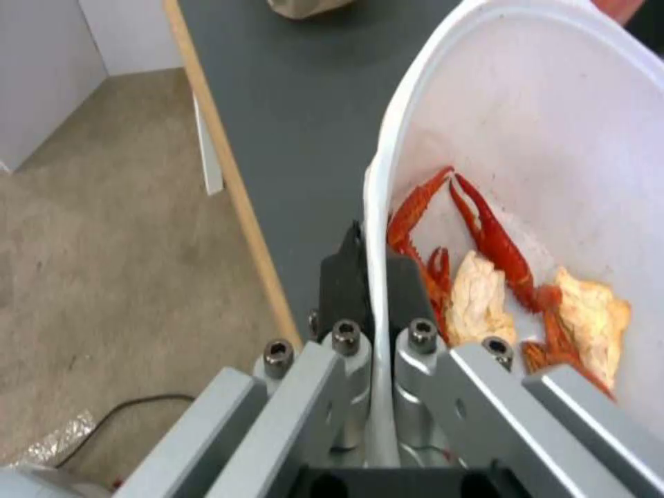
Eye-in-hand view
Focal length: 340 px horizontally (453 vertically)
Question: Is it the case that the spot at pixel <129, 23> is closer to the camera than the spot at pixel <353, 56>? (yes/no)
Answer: no

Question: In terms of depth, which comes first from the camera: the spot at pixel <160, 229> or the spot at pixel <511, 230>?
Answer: the spot at pixel <511, 230>

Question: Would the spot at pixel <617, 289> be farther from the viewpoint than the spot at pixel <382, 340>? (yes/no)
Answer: yes

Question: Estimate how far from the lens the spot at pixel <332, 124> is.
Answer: 322 millimeters

